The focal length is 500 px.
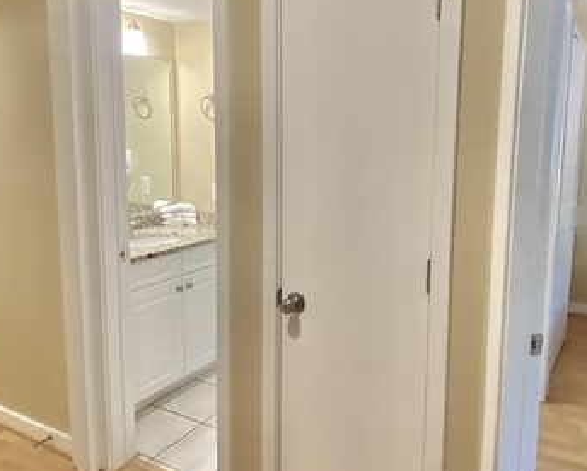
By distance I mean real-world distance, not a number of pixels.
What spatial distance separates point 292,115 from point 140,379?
1.70m

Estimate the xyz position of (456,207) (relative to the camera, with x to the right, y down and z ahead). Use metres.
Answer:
(0.44, -0.08, 1.31)

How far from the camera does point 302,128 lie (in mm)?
1493

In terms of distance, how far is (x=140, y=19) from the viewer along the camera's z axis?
3.21 meters

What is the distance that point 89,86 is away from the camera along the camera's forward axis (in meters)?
1.90

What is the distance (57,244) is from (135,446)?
991 mm

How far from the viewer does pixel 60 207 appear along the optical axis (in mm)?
2072

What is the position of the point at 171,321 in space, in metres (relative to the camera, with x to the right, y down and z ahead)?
(-0.62, 0.43, 2.73)

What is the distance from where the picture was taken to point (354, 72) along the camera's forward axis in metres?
1.37

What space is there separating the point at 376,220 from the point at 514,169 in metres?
0.42

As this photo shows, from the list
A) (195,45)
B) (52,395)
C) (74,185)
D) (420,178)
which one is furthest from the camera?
(195,45)

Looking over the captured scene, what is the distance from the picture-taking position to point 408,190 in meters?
1.37

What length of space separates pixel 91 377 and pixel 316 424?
103cm

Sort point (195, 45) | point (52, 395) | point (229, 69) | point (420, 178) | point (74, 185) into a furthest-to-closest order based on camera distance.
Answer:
point (195, 45)
point (52, 395)
point (74, 185)
point (229, 69)
point (420, 178)

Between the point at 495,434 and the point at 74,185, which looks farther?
the point at 74,185

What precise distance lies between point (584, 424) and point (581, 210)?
6.10ft

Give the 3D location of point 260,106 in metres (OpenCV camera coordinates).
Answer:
(-0.10, -0.42, 1.56)

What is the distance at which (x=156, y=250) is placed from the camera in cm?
250

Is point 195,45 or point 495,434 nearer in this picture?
point 495,434

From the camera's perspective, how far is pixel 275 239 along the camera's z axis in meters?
1.63

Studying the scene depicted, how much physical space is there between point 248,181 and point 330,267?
0.39 m

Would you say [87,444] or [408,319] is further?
[87,444]

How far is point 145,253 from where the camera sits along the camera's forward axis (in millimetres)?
2443
